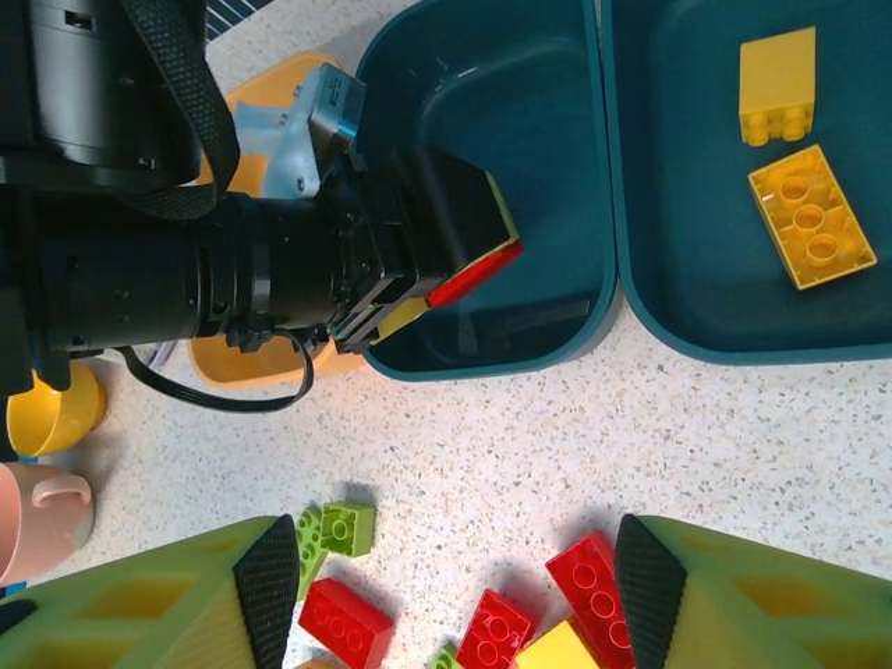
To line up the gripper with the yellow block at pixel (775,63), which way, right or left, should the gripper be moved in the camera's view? Right.
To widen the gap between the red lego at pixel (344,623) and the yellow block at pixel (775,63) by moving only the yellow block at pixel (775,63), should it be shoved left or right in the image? Right.
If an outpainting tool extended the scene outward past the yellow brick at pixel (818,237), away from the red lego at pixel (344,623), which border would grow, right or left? Right.
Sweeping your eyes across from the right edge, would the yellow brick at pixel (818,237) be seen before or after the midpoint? Before.
